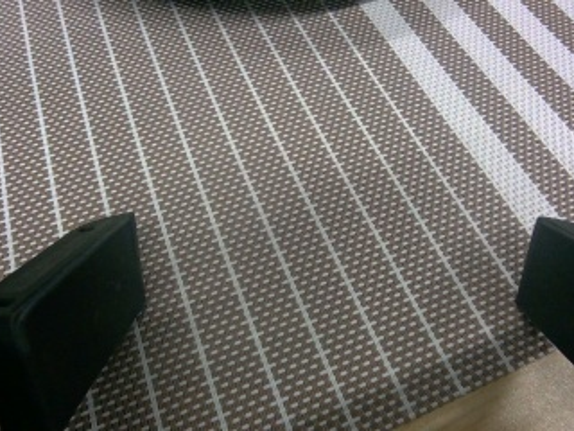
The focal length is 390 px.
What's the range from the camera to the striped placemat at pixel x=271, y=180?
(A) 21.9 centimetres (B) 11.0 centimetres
(B)
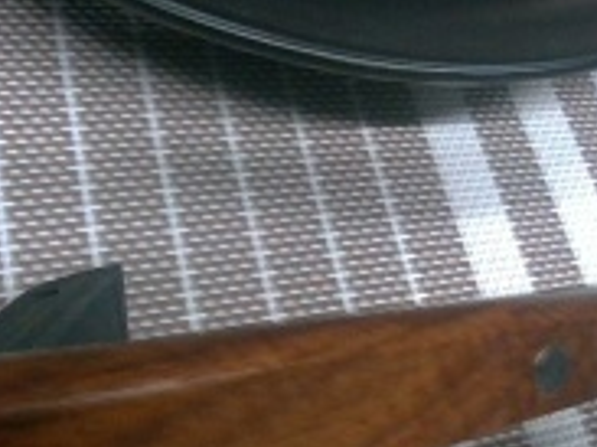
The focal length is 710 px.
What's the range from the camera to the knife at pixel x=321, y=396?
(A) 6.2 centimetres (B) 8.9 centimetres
(A)
